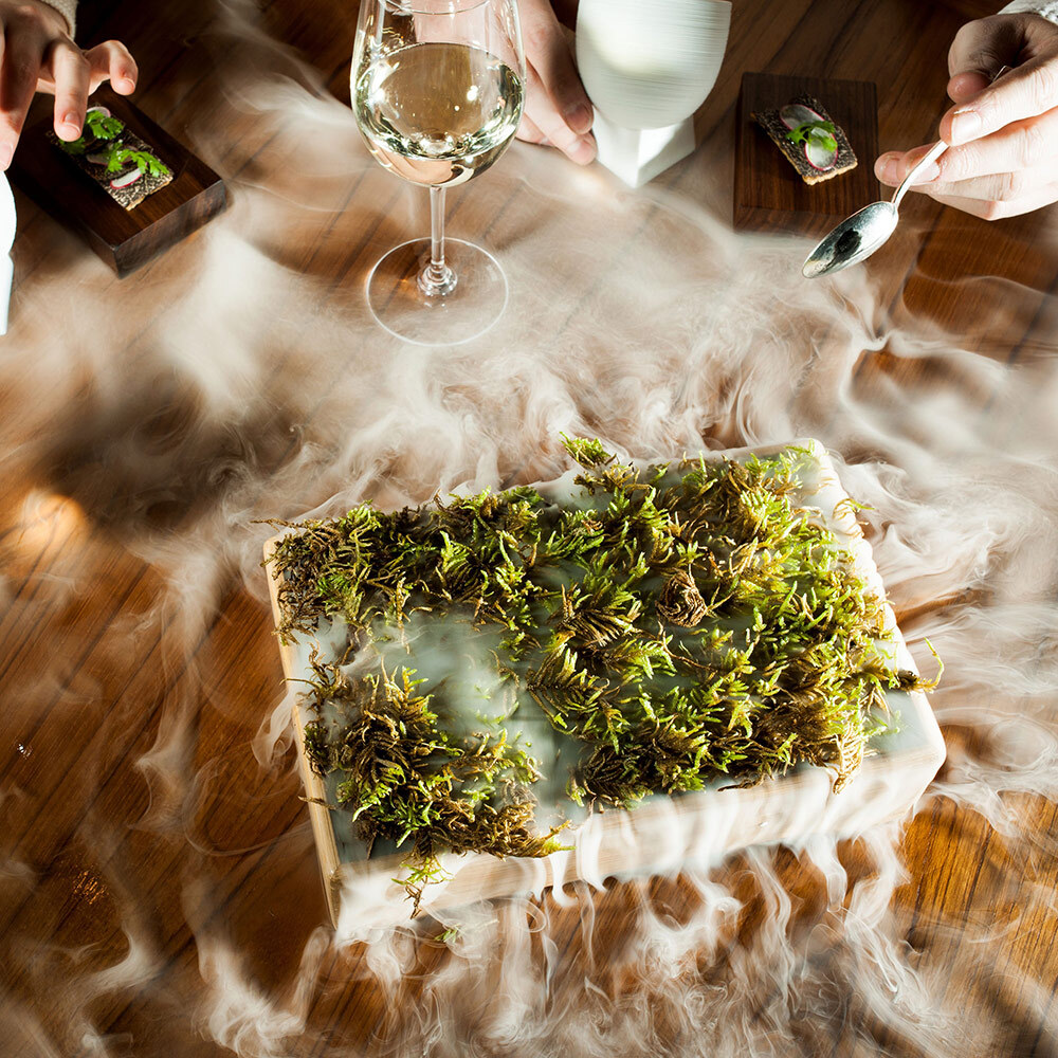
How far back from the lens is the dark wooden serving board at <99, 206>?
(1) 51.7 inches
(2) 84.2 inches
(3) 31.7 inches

(3) 31.7 inches

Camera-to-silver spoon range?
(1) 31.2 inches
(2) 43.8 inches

(1) 31.2 inches

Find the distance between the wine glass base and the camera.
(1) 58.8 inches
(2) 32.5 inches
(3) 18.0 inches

(2) 32.5 inches

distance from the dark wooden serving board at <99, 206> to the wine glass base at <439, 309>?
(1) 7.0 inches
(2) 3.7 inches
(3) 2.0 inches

(1) 7.0 inches

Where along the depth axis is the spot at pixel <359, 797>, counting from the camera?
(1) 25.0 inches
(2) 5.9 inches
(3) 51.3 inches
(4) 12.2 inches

(1) 25.0 inches

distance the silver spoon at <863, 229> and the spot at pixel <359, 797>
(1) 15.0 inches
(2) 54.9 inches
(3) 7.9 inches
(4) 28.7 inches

(1) 15.0 inches

